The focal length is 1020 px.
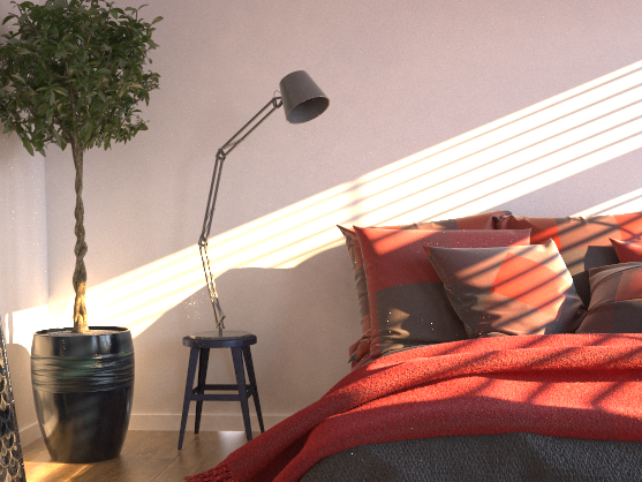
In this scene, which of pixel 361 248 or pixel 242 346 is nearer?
pixel 361 248

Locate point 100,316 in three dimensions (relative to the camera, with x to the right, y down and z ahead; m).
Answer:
(-1.07, 0.37, 4.91)

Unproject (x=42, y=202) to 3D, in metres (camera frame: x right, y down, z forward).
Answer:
(-1.34, -0.19, 4.88)

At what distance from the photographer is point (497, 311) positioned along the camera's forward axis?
382 cm

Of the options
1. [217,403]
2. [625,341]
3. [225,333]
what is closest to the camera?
[625,341]

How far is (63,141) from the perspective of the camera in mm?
4309

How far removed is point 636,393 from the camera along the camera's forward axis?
267 centimetres

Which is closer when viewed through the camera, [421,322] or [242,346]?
[421,322]

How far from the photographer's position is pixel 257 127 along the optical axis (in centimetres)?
481

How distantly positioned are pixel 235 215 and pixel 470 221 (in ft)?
3.65

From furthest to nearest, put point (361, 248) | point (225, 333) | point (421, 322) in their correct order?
1. point (225, 333)
2. point (361, 248)
3. point (421, 322)

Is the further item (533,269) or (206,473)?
(533,269)

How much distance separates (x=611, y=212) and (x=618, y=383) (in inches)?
80.9

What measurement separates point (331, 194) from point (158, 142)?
0.87 meters

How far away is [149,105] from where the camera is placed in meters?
4.87

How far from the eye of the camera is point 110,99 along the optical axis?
4.22 meters

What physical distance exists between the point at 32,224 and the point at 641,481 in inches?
127

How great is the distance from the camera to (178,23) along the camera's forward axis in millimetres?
4842

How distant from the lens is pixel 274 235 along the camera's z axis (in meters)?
4.81

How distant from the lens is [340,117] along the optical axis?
15.7 feet

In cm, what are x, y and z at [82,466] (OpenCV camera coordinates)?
(-99, 93, 417)

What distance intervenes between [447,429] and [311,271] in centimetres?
232

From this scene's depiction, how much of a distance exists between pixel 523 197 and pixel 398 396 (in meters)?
2.14
